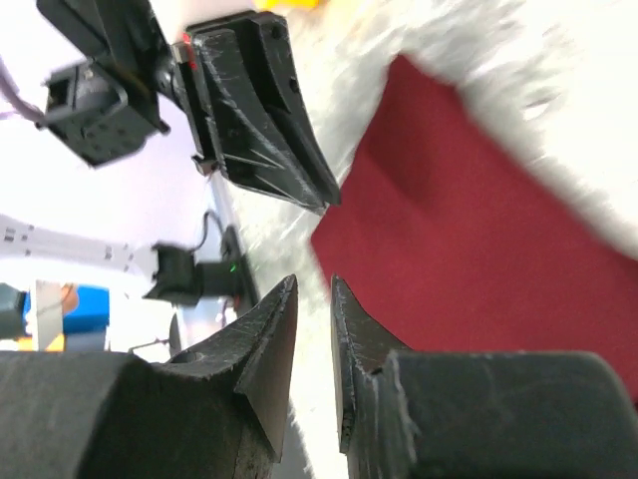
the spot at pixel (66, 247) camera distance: 47.3 centimeters
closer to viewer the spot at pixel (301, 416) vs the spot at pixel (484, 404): the spot at pixel (484, 404)
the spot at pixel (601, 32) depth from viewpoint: 19.1 centimeters
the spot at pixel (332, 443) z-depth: 39.7 centimeters
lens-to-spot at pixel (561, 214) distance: 18.7 centimeters
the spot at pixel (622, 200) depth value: 18.1 centimeters
